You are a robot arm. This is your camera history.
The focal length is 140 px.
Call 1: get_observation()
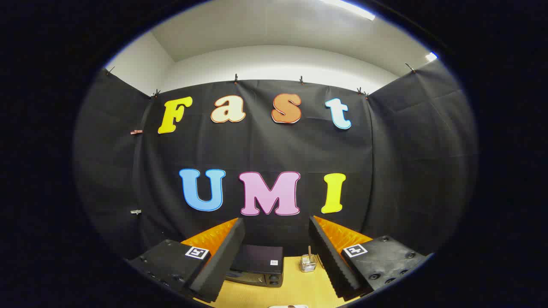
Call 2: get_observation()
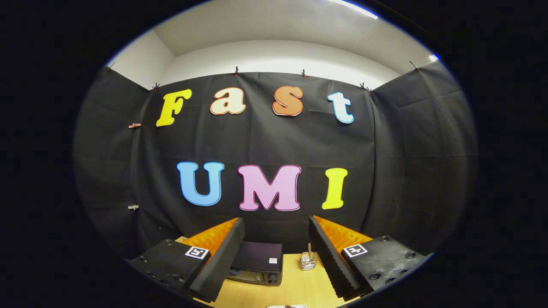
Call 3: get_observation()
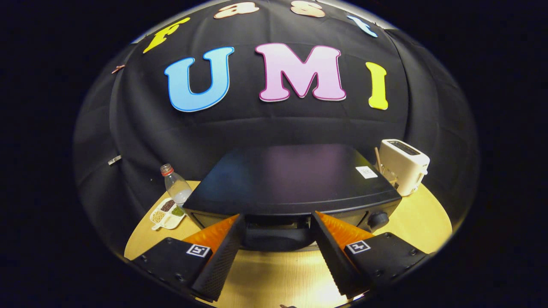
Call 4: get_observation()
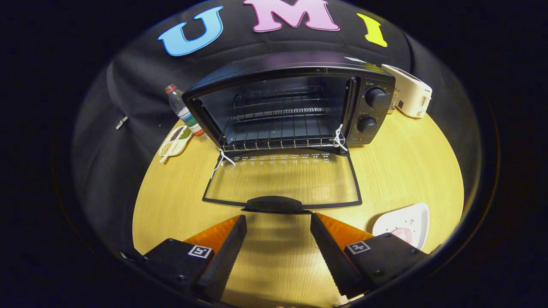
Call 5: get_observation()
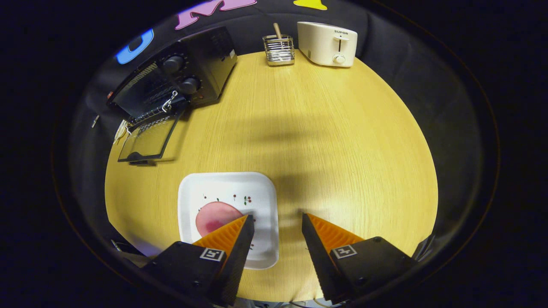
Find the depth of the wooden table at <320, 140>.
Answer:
around 19.2 cm
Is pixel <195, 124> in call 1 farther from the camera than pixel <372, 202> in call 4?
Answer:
yep
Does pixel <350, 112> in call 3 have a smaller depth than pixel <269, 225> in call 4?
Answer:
nope
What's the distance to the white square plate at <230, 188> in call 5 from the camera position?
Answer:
around 17.4 cm
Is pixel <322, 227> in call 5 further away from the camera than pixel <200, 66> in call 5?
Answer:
nope
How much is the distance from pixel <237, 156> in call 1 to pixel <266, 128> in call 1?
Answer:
around 24.3 cm
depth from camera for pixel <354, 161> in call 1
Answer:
around 80.0 cm
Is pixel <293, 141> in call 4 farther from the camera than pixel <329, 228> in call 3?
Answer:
yep
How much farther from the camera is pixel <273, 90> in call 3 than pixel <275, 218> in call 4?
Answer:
22.3 cm
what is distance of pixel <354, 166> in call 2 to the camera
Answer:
around 77.1 cm
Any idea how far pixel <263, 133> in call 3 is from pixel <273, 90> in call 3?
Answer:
around 19.0 cm
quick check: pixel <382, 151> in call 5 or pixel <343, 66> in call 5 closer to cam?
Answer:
pixel <382, 151> in call 5
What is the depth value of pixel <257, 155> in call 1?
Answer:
around 75.5 cm
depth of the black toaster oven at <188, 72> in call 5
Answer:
around 15.4 cm
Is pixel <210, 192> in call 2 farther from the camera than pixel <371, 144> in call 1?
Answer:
nope
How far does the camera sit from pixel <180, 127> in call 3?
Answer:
around 47.4 cm
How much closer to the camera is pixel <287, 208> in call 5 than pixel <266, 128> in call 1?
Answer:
61.4 cm
